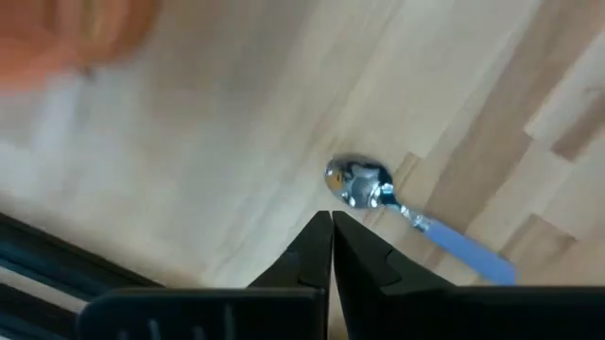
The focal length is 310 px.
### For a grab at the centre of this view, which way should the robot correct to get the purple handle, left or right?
right

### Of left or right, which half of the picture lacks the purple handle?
left

